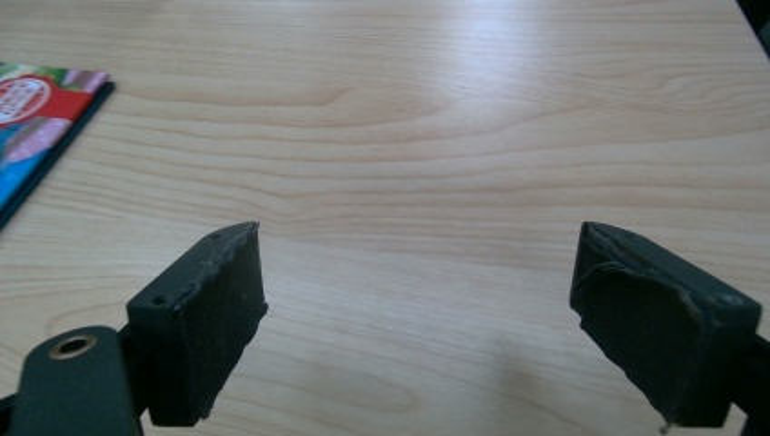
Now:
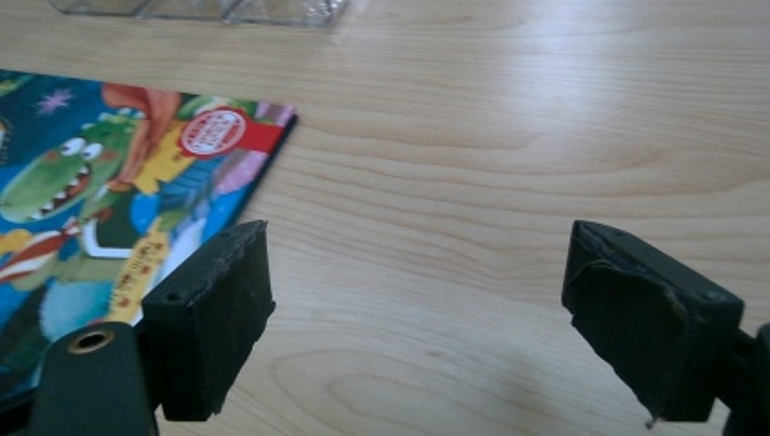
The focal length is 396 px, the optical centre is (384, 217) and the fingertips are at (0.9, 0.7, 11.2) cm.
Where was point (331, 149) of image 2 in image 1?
[144, 114]
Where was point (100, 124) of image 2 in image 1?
out of view
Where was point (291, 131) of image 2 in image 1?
[106, 98]
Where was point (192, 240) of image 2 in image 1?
out of view
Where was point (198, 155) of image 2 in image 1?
out of view
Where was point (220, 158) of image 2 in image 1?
[17, 127]
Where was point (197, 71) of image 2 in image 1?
[11, 40]
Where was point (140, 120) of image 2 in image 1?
out of view
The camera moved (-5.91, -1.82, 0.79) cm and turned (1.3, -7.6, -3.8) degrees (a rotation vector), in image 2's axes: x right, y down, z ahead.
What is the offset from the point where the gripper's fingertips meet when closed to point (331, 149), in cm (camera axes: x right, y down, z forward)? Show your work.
Match in image 1: (144, 114)
Lens distortion: small
Corrected for the turn = (144, 114) rotated by (-1.3, 7.6, 3.8) degrees = (218, 117)
Disparity in x = 218 - 331 = -113 px
Pixels from centre = 218 - 384 = -166 px
Depth = (focal length × move right - pixels from centre × move ahead) / disparity = (396 × (-5.91) - (-166) × 0.79) / (-113) = (-2340.36 - (-131.14)) / (-113) = -2209.22 / (-113) = 19.6 cm
Right of the camera = (x - centre x) × depth / focal length = (331 - 384) × 19.6 / 396 = -2.6 cm
Down from the camera = (y - centre y) × depth / focal length = (149 - 217) × 19.6 / 396 = -3.4 cm
From the fingertips = (right, down, depth) - fingertips = (-2.6, -3.4, 19.6) - (0.9, 0.7, 11.2) = (-3.5, -4.1, 8.4) cm
Would closing now pinch that exact spot? no
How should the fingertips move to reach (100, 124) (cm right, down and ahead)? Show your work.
Match in image 1: out of view, so can't triangulate
Depth ≈ 21.9 cm
Right of the camera ≈ -15.9 cm
Down from the camera ≈ -5.2 cm
From the fingertips = (right, down, depth) - fingertips = (-15.9, -5.2, 21.9) - (0.9, 0.7, 11.2) = (-16.8, -5.9, 10.7) cm
Would closing now pinch that exact spot? no
